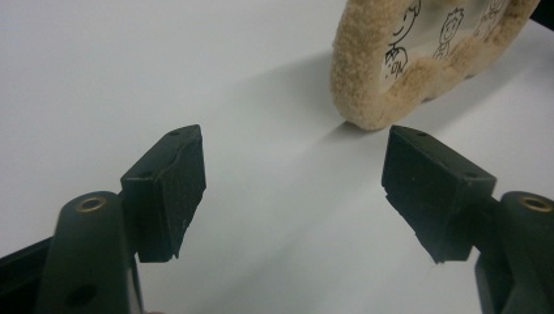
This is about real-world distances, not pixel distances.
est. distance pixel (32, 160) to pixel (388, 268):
0.214 meters
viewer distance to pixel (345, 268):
0.158 meters
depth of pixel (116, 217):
0.068 meters
